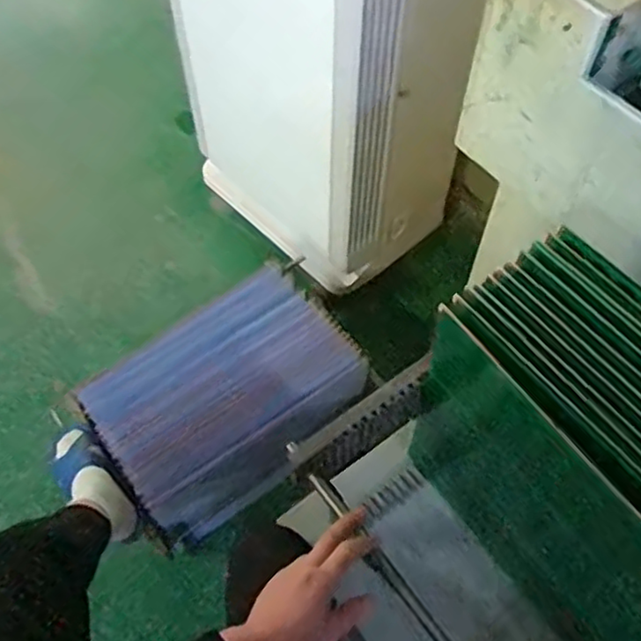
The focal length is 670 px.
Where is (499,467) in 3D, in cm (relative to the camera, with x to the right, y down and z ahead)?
(26.3, 21.6, 98.4)

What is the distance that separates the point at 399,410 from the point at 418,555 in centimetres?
21.2

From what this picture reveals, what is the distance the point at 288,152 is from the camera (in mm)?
1797

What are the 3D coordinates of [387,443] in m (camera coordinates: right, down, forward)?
(0.103, 0.188, 1.029)

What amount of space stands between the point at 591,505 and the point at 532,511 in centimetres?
8.0

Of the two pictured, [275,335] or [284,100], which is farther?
[284,100]

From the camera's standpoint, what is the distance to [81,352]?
1.72 metres

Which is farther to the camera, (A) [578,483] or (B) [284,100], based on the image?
(B) [284,100]

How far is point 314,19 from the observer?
1609 millimetres

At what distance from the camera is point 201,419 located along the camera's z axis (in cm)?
127.7

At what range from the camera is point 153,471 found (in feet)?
3.95

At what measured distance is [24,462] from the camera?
1549 mm

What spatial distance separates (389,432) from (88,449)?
607 mm

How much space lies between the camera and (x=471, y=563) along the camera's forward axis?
975mm

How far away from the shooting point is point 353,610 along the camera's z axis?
0.66m

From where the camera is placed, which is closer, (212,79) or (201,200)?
(212,79)

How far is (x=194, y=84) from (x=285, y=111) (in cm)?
27.0

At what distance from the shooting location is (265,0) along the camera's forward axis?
1624 millimetres

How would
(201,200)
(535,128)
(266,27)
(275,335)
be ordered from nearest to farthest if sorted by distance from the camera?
(535,128) → (275,335) → (266,27) → (201,200)

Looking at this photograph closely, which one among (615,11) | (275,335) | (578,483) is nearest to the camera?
(615,11)

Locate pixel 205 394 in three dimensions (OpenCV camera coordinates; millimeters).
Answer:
(-224, 145, 1309)

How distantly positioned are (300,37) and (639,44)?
1037 mm

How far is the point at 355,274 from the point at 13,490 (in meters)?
0.96
